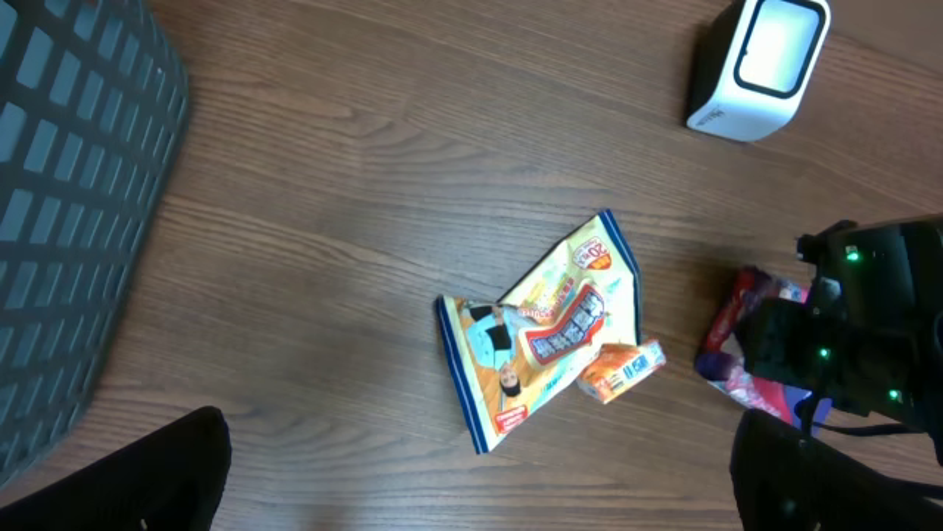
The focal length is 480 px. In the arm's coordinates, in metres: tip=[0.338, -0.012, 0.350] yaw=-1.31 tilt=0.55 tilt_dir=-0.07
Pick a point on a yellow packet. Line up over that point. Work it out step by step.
Yellow packet: pixel (522, 341)
Spot straight below the gripper: (397, 323)
Error right in the picture ≈ 0.106 m
Error up in the picture ≈ -0.013 m
Picture right, in the arm's axes = (cos(yaw), sin(yaw)) = (cos(-1.31), sin(-1.31)) = (0.258, -0.966)
Picture up, in the arm's axes = (-sin(yaw), cos(yaw)) = (0.966, 0.258)
Move = error right × picture right + error up × picture up = 0.106 × (0.258, -0.966) + (-0.013) × (0.966, 0.258) = (0.015, -0.106) m
Goal = tip + move = (0.338, -0.012) + (0.015, -0.106) = (0.353, -0.118) m
Distance to move = √(0.015² + (-0.106)²) = 0.107 m
Lined up before moving (within 0.02 m)? 0.107 ≥ 0.02, so no
